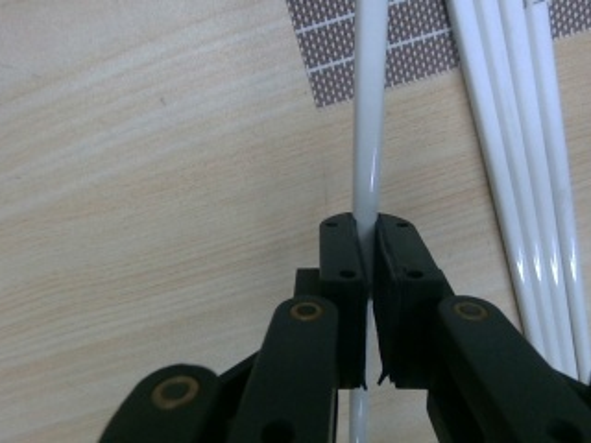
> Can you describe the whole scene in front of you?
My black gripper is closed around a slim white rod above a light wood-grain surface. Several similar white rods lie side by side on the right. Part of a greyish-brown woven-looking mat with pale lines shows at the top.
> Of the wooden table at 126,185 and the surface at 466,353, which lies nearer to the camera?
The surface at 466,353
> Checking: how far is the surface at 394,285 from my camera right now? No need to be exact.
75 mm
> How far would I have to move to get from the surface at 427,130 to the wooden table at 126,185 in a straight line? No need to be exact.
105 mm
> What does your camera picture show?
It shows a black two-fingered gripper holding a white rod over a pale wood-grain surface, with more white rods to the right and a patterned mat at the top.
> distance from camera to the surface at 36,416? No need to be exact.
164 mm
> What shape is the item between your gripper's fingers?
It is long, thin and straight, like a cylinder.
